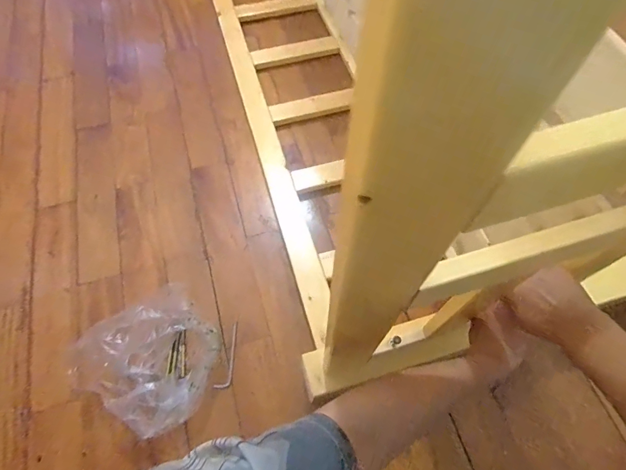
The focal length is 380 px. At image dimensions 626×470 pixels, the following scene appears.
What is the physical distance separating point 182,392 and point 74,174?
0.596 m

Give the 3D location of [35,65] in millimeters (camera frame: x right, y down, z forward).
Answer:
(-759, -463, 1030)

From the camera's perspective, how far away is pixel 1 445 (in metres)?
0.647

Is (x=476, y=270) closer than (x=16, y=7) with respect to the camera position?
Yes

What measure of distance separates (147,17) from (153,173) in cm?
60.5

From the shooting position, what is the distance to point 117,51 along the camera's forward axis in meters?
1.075

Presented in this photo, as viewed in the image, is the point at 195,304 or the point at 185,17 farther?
the point at 185,17

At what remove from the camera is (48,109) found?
969mm

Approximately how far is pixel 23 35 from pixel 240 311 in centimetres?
105.9

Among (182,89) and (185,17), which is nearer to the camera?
(182,89)

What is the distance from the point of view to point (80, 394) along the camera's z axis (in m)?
0.684

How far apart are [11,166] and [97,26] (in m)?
0.531

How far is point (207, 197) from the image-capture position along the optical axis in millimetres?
863

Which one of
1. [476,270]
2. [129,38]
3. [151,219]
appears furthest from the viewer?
[129,38]

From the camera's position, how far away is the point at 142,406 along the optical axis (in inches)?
25.30

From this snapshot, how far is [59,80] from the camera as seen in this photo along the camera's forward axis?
1024 mm

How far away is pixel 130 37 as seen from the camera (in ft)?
3.627

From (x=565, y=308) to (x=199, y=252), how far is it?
645 millimetres

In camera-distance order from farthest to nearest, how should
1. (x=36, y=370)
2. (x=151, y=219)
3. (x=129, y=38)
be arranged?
(x=129, y=38), (x=151, y=219), (x=36, y=370)

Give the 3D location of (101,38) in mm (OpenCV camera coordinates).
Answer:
(-620, -575, 1105)

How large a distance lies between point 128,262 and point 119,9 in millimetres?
874

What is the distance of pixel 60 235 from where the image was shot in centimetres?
82.8

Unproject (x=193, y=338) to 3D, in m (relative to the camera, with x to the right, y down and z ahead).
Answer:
(-0.227, 0.197, 0.719)
